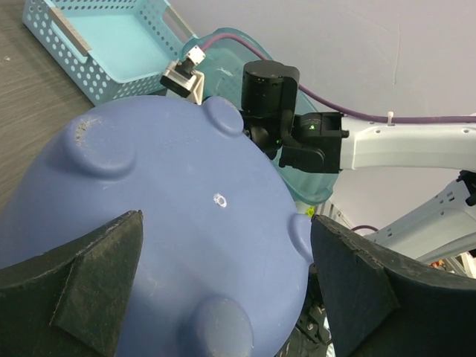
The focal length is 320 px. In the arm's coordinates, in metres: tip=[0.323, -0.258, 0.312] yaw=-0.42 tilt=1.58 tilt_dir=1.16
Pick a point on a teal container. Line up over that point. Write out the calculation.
Teal container: pixel (310, 186)
Spot straight below the gripper: (191, 244)
Error right in the image ≈ 0.296 m
Error up in the image ≈ 0.274 m
Image right, in the arm's axes = (cos(yaw), sin(yaw)) = (cos(-0.42), sin(-0.42)) = (0.913, -0.408)
Image up, in the arm's axes = (-sin(yaw), cos(yaw)) = (0.408, 0.913)
Move = error right * image right + error up * image up = 0.296 * (0.913, -0.408) + 0.274 * (0.408, 0.913) = (0.382, 0.129) m
New position = tip + move = (0.323, -0.258) + (0.382, 0.129) = (0.705, -0.129) m
Distance to move = sqrt(0.382^2 + 0.129^2) = 0.403 m
Lined up before the move (within 0.02 m)? 0.403 >= 0.02, so no
